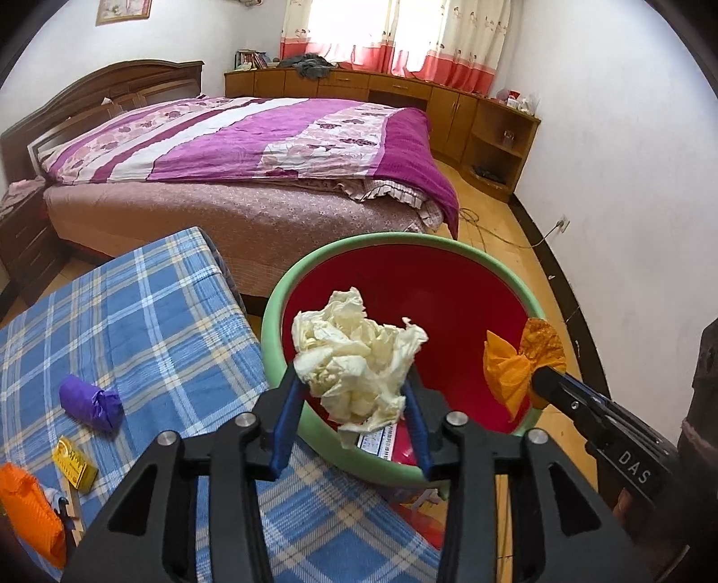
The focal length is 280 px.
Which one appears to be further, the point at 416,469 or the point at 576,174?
the point at 576,174

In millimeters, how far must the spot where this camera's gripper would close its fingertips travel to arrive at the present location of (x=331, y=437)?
47

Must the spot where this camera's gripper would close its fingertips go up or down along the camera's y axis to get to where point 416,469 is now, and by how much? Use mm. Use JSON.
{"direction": "down", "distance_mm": 65}

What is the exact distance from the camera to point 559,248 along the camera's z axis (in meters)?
1.239

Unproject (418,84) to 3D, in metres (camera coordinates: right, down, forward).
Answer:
(0.615, -2.069, 2.052)

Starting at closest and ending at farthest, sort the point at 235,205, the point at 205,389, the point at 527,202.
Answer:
the point at 205,389 < the point at 235,205 < the point at 527,202

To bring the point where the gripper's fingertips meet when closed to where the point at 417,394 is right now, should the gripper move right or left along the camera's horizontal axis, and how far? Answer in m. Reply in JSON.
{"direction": "right", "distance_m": 0.021}

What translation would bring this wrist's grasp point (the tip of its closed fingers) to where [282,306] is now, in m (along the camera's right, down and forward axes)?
(-0.055, -0.027, 0.071)

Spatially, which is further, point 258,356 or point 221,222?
point 221,222

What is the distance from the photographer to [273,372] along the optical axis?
0.164m

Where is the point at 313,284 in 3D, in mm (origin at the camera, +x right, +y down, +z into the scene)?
(-39, -11, 252)

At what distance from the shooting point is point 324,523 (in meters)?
0.125

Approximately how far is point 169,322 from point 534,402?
30.0 centimetres

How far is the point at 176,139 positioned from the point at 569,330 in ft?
6.536

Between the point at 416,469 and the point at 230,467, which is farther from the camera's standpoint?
the point at 416,469

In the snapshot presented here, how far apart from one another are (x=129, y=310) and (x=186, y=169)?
620mm

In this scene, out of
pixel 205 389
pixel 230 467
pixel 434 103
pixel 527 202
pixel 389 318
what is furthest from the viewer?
pixel 434 103

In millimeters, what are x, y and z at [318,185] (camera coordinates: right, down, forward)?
(-86, -255, 596)

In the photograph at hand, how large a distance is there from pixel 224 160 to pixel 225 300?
0.579 metres

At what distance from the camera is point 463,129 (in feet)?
6.802

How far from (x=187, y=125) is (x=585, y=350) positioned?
2.253 m

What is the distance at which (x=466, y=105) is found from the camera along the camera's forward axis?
6.301ft

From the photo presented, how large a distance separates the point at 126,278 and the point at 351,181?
0.489 m

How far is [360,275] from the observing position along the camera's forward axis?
0.300 meters

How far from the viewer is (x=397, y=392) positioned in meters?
0.097

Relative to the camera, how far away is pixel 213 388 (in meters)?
0.178

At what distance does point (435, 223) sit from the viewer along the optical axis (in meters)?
0.574
